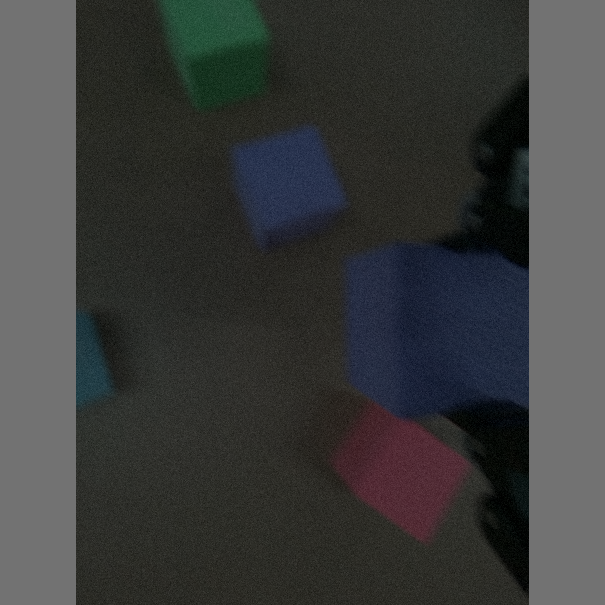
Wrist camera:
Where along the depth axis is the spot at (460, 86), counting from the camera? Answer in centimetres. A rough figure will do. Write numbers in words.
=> Thirty-five centimetres
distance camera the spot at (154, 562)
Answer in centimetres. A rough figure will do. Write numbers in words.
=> Twenty-six centimetres
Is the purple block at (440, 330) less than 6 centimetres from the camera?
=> No
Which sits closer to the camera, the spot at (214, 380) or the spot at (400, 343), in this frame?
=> The spot at (400, 343)
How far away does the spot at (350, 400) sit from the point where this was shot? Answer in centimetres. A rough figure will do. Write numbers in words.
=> Thirty centimetres
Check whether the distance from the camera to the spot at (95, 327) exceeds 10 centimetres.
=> Yes
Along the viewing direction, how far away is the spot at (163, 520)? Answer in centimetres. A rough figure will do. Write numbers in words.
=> Twenty-seven centimetres
